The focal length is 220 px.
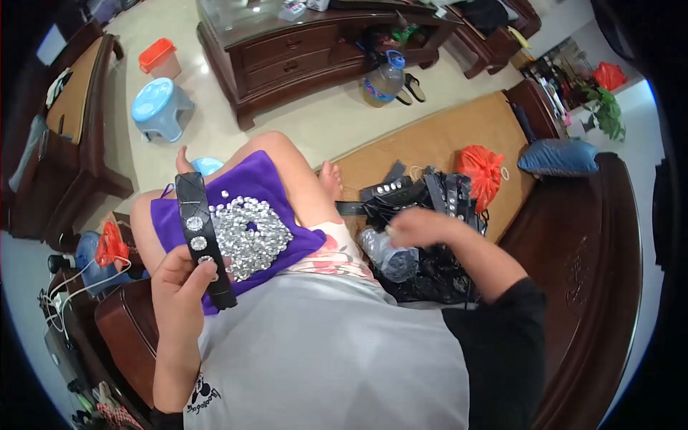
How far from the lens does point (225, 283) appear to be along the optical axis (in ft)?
0.719

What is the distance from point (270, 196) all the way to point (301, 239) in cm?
9.3

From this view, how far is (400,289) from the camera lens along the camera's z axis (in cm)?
51.0

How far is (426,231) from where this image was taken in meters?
0.339

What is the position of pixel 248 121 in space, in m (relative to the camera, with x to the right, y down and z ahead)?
(-0.417, -0.447, 0.934)

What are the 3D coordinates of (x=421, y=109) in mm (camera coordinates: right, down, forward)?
(568, -695, 1254)

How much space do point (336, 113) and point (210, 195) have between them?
940 mm

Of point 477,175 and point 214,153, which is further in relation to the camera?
point 214,153

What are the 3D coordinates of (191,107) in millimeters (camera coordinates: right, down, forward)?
(-759, -569, 880)

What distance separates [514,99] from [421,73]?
2.331 ft

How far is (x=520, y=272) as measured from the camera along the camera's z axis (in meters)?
0.241

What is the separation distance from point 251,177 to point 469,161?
67.1 cm

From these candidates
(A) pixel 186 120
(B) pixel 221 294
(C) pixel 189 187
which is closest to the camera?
(C) pixel 189 187

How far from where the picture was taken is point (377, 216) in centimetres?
55.9

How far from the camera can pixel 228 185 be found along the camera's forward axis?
35.0 centimetres

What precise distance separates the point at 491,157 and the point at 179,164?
1.075 m

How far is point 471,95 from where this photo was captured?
148.8 centimetres

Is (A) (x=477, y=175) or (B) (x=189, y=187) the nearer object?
(B) (x=189, y=187)

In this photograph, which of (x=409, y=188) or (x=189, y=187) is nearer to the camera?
(x=189, y=187)

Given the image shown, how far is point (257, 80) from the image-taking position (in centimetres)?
69.7

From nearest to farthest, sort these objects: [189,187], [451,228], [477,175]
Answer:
[189,187]
[451,228]
[477,175]

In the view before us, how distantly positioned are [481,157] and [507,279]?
0.539 m

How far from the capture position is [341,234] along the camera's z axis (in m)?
0.407
